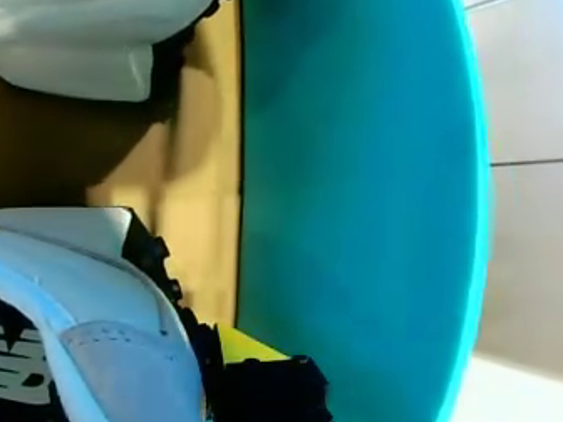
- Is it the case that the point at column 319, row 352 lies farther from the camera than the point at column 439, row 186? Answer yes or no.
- Yes.
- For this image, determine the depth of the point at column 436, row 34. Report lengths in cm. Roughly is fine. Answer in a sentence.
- That's 9 cm.
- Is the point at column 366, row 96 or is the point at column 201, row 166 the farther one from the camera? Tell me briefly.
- Probably the point at column 201, row 166.
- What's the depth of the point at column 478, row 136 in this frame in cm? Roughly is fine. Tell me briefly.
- Estimated at 9 cm.
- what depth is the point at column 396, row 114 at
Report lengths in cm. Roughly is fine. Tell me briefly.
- 11 cm or so.
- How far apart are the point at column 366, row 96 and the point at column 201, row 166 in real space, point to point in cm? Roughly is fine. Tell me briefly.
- Best guess: 10 cm.
